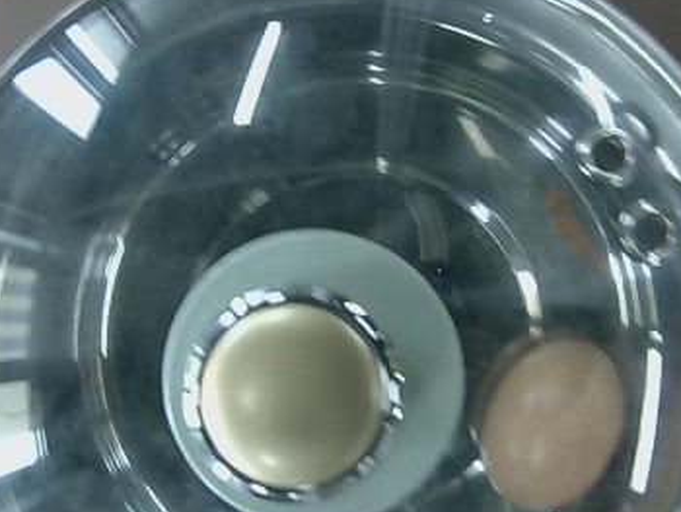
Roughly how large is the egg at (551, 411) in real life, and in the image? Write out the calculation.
Real size: about 5.4 cm
Edge pixels: (551, 341), (551, 509)
Size in pixels = 509 - 341 = 168 px
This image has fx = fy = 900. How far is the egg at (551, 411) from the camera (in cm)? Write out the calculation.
Distance from the camera = focal length * real size / size in pixels = 900 * 5.4 / 168 = 28.9 cm
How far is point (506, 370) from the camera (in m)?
0.306
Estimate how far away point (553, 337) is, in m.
0.305
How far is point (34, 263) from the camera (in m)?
0.280
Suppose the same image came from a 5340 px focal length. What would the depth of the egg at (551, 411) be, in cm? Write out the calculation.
Distance from the camera = focal length * real size / size in pixels = 5340 * 5.4 / 168 = 171.6 cm
